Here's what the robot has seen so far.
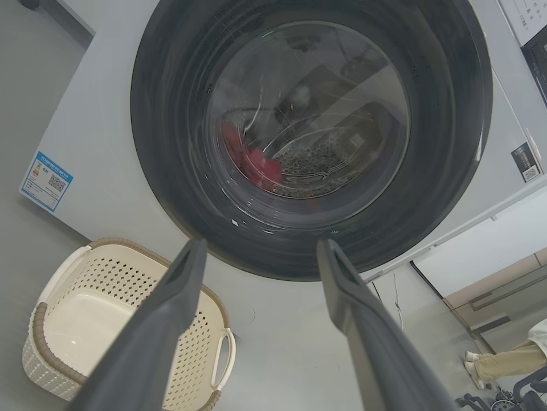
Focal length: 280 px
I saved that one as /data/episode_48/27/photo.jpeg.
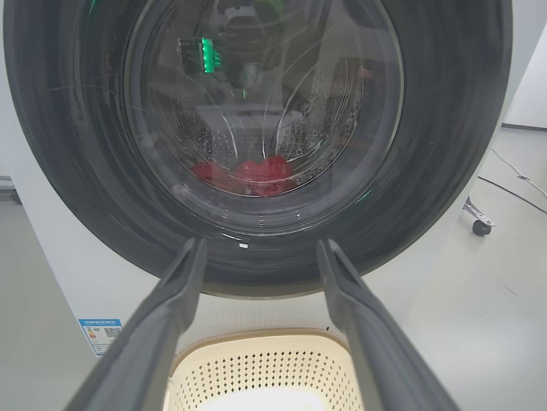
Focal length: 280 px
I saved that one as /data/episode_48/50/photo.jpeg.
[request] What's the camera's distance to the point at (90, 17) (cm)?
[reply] 23.7 centimetres.
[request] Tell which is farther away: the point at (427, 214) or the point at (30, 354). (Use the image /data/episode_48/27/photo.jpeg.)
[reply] The point at (427, 214).
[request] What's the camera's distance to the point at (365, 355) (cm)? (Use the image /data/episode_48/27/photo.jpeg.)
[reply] 6.7 centimetres.
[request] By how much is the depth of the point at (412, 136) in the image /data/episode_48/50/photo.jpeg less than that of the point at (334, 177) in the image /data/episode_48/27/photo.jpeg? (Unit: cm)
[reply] 16.4 centimetres.
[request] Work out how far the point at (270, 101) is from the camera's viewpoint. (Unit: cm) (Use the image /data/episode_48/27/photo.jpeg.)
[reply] 43.1 centimetres.
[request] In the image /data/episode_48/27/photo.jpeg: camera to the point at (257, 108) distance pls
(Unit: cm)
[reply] 43.7 centimetres.
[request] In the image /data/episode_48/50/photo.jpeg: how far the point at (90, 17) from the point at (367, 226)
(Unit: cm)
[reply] 36.0 centimetres.
